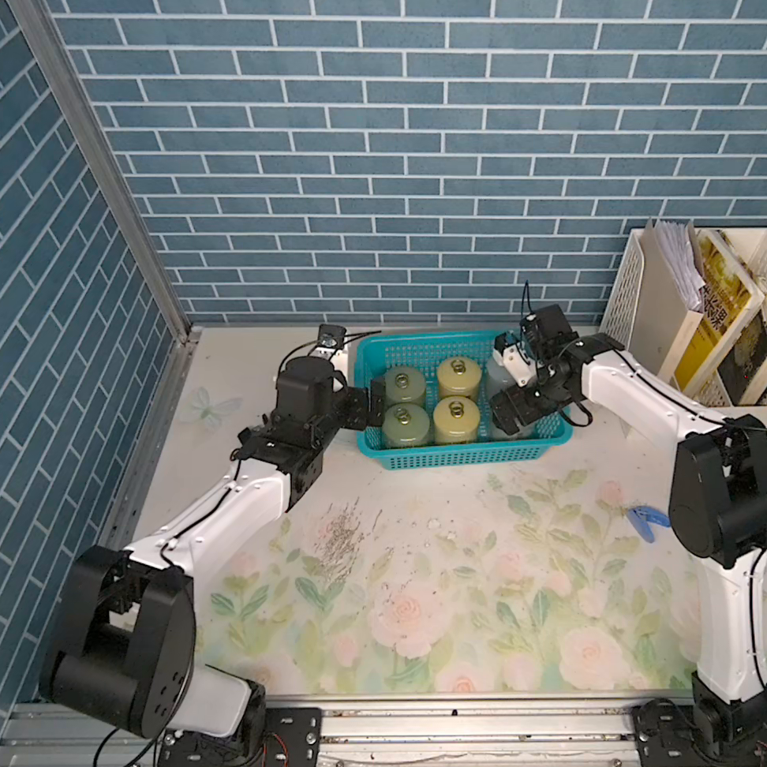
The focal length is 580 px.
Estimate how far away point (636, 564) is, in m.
0.909
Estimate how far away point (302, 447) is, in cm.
67.8
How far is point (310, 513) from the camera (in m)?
0.963
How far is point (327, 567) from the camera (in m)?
0.903
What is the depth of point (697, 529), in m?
0.575
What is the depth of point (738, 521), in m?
0.569
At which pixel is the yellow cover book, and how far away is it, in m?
(731, 293), 0.946 m
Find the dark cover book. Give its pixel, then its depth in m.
(765, 338), 0.954 m
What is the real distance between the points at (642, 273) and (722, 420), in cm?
45.0
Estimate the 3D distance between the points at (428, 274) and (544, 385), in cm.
44.0
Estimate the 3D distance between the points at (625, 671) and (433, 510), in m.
0.366
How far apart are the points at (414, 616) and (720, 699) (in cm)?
40.7
